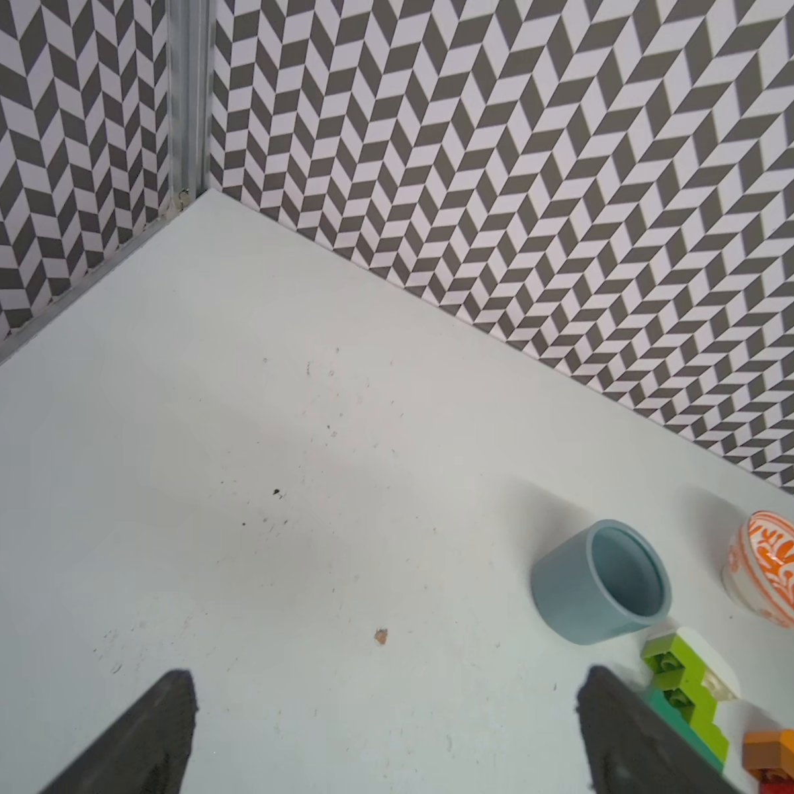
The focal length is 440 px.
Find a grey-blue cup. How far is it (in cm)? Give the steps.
Pixel: (575, 591)
Opposite edges: (541, 615), (658, 556)
Apparent span = √((658 − 541)² + (615 − 556)²) = 131 px
Physical span ≈ 10.1 cm
Depth = focal length × physical span / apparent span = 440 × 10.1 / 131 = 33.9 cm
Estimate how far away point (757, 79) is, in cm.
36.6
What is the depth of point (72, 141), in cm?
36.5
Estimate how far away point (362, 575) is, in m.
0.342
